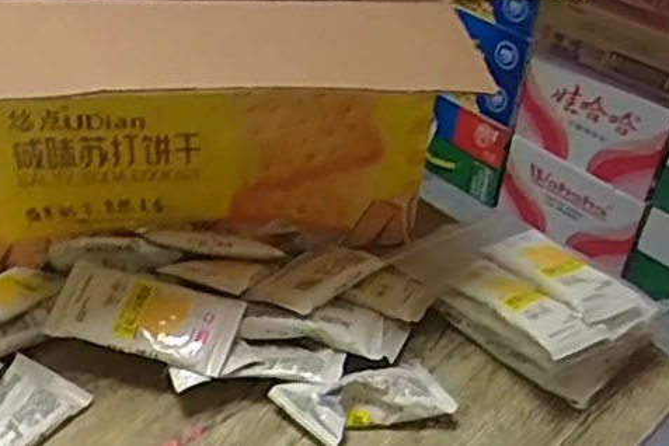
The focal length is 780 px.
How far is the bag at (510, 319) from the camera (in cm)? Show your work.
Edge pixels: (420, 238), (624, 363)
Real span ≈ 20.8 cm
Apparent span = √((624 − 420)² + (363 − 238)²) = 239 px
Distance = focal length × real span ÷ apparent span = 780 × 20.8 ÷ 239 = 67.9 cm
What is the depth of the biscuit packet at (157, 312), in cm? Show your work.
Edge pixels: (58, 295), (233, 341)
Real span ≈ 13.8 cm
Apparent span = √((233 − 58)² + (341 − 295)²) = 181 px
Distance = focal length × real span ÷ apparent span = 780 × 13.8 ÷ 181 = 59.5 cm
